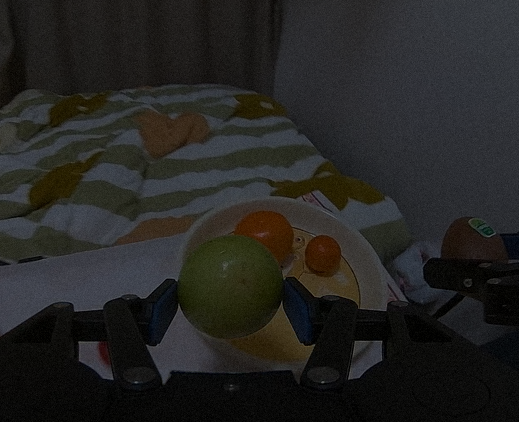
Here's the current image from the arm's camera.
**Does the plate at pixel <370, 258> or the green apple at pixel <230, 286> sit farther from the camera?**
The plate.

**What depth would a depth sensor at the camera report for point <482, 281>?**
122 mm.

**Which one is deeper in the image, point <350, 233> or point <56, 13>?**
Point <56, 13>.

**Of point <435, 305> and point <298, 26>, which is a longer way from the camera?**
Point <298, 26>.

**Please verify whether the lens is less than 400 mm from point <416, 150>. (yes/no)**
No.

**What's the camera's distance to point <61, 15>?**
865 mm.

